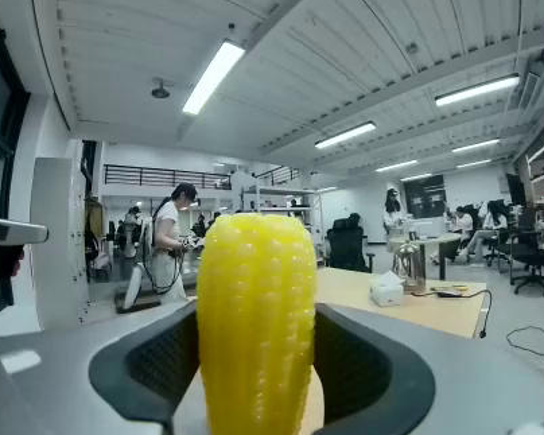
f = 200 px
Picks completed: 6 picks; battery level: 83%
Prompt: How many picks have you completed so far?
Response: 6 picks

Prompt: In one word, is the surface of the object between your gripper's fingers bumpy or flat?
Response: Bumpy

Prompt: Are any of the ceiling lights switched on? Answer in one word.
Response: Yes

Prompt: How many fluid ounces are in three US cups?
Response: Three US cups contain 24 US fluid ounces.

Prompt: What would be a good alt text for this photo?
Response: A gripper camera's view of a bright room where several people are standing or sitting around desks and equipment.

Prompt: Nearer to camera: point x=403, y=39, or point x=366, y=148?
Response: point x=403, y=39

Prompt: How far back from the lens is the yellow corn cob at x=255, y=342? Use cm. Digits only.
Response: 7

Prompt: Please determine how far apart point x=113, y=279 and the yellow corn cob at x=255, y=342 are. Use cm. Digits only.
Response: 396

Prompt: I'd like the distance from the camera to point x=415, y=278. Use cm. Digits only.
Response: 76

